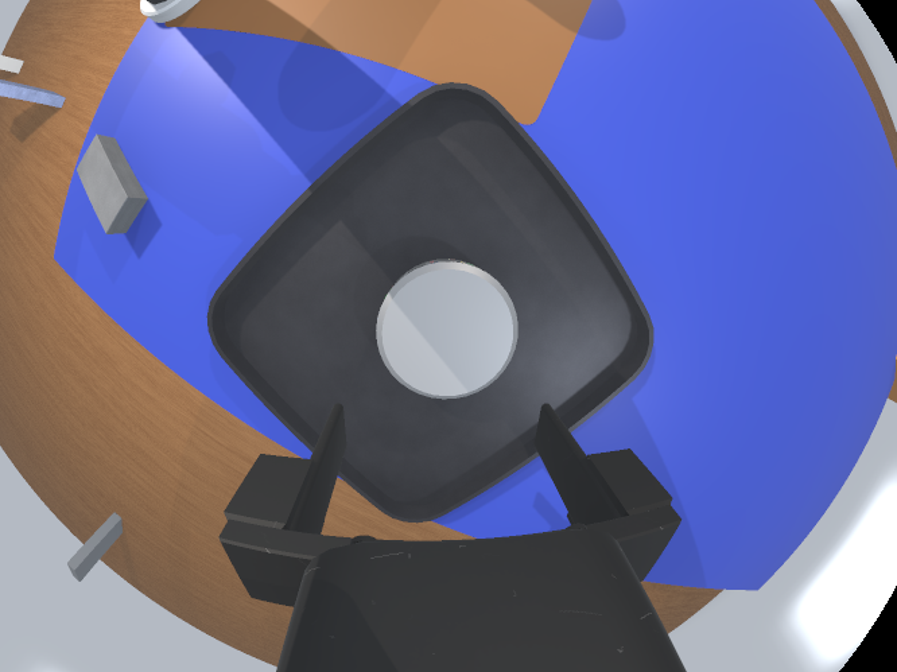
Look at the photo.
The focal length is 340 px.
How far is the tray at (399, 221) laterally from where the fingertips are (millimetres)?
left: 19 mm
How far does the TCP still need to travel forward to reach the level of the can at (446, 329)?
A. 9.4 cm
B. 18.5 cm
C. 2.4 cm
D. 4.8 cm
A.
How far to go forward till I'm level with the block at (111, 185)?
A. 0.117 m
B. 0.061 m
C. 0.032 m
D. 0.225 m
A.
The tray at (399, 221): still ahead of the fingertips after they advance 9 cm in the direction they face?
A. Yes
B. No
A.
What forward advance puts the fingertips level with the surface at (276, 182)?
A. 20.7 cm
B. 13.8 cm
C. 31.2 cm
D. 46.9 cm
B.
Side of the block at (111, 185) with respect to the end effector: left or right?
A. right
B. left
B.
